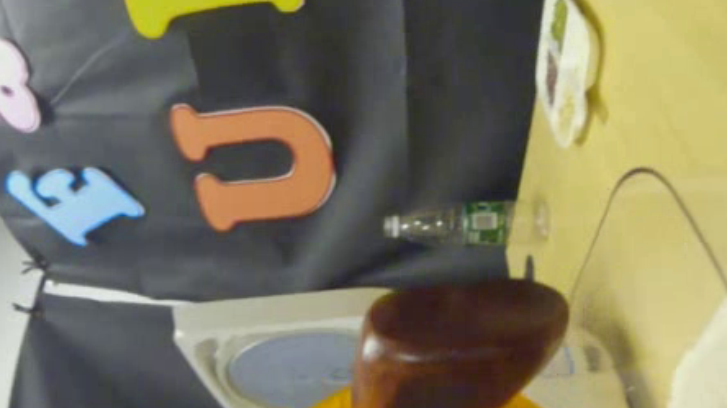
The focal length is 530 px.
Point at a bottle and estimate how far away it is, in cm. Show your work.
Location: (475, 222)
Endpoints: (383, 223), (546, 223)
Size in the image = 546 − 383 = 163 px
True size ≈ 21.2 cm
Depth = focal length × true size ÷ size in the image = 530 × 21.2 ÷ 163 = 68.9 cm
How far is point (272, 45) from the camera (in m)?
0.845
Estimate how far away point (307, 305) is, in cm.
42.7
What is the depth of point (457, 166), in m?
0.966
